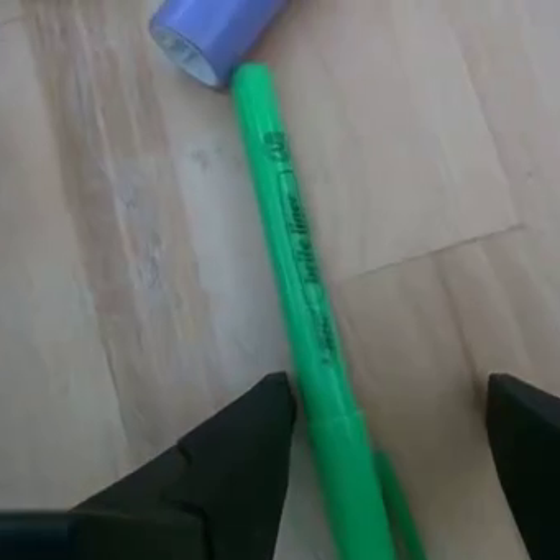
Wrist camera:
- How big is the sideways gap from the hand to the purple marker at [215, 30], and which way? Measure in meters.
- Left: 0.030 m
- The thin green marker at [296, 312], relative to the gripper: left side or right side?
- Left
